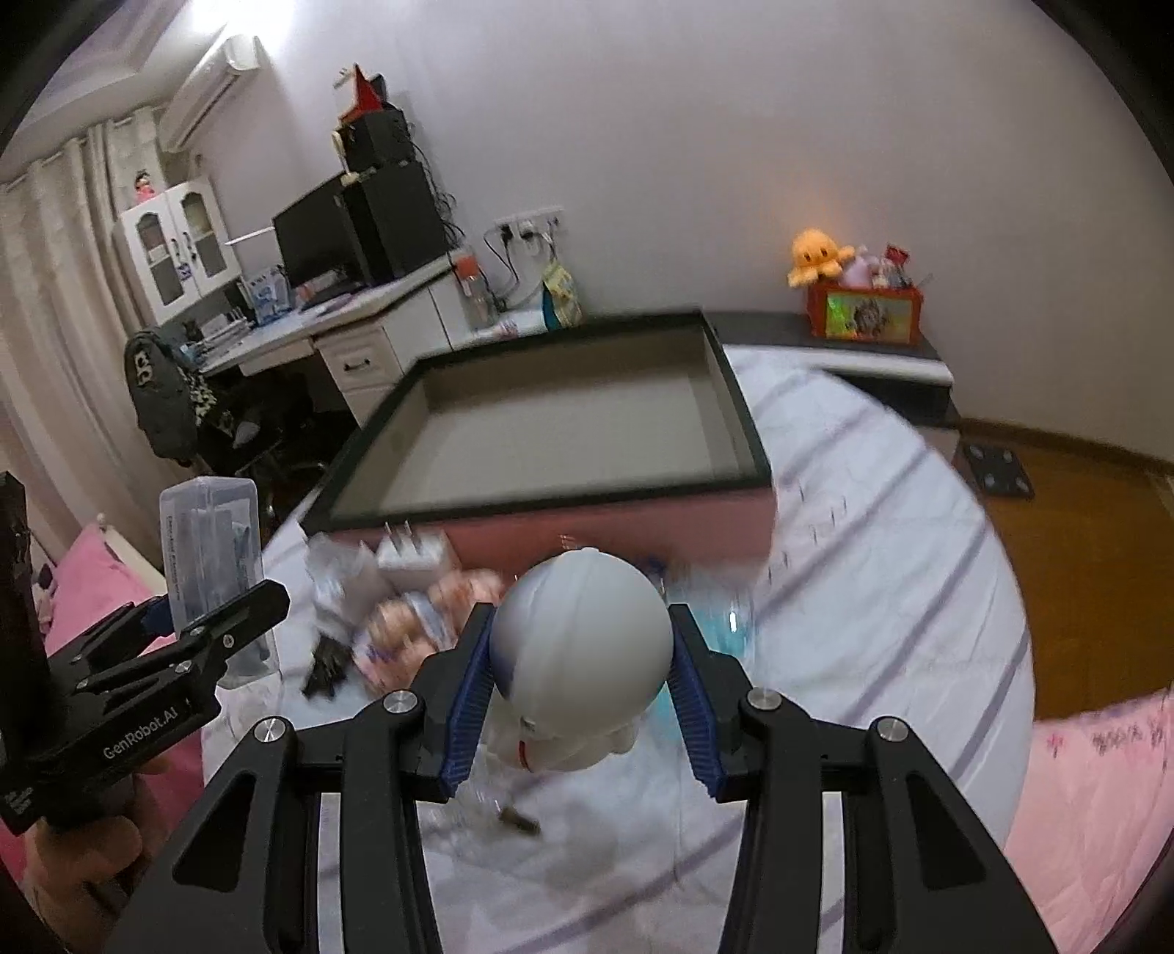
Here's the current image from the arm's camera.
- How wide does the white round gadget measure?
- I'd estimate 43 millimetres.
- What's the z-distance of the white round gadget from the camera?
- It's roughly 95 millimetres from the lens.
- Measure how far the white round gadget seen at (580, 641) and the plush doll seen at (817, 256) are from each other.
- Just about 1223 millimetres.
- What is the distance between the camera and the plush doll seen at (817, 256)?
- I'd estimate 919 millimetres.
